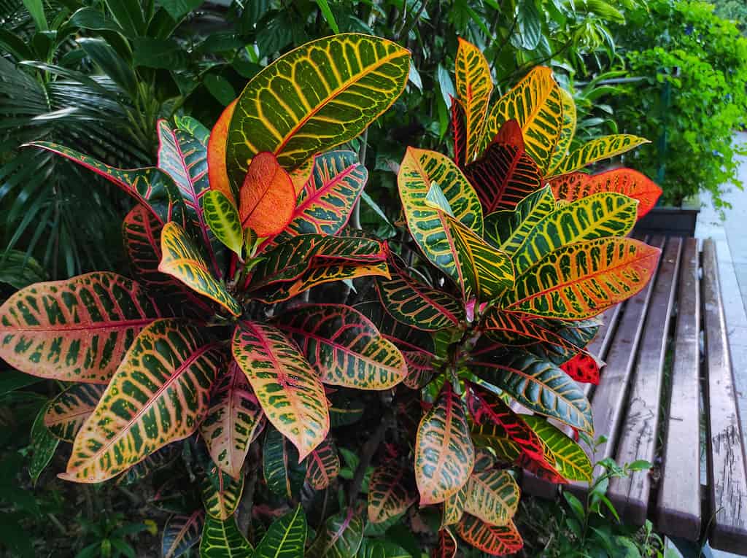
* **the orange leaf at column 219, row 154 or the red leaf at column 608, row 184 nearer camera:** the orange leaf
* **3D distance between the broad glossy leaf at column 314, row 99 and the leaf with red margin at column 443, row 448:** 16.2 inches
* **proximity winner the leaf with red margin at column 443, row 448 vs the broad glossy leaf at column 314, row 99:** the broad glossy leaf
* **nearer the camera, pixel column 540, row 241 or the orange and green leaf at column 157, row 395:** the orange and green leaf at column 157, row 395
